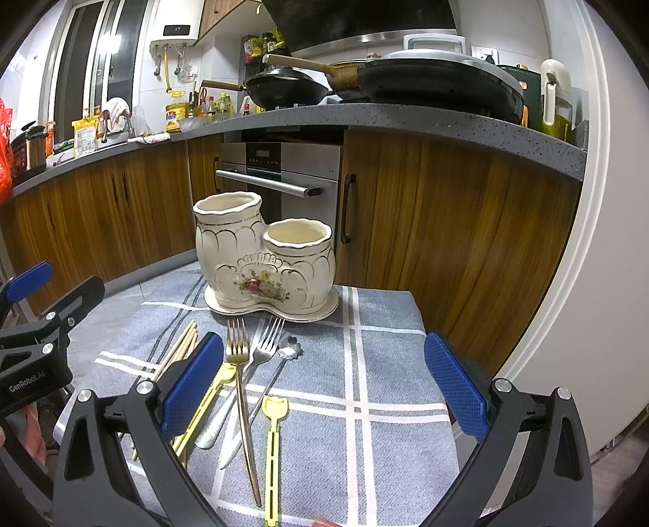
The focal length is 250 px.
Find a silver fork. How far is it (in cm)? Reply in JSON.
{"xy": [266, 344], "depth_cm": 28.6}
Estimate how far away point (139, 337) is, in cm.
26.5
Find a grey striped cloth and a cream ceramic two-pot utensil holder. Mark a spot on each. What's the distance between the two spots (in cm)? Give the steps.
Grey striped cloth: pixel (390, 356), depth: about 27.6 cm
Cream ceramic two-pot utensil holder: pixel (261, 259), depth: about 27.5 cm
Gap across the image: about 18.8 cm
Depth gap = 27.6 - 27.5 = 0.1 cm
Distance = sqrt(gap across the image^2 + depth gap^2) = sqrt(18.8^2 + 0.1^2) = 18.8 cm
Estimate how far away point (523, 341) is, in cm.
27.2
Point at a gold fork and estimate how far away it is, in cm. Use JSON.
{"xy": [239, 364], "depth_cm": 25.4}
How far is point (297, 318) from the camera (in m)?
0.297
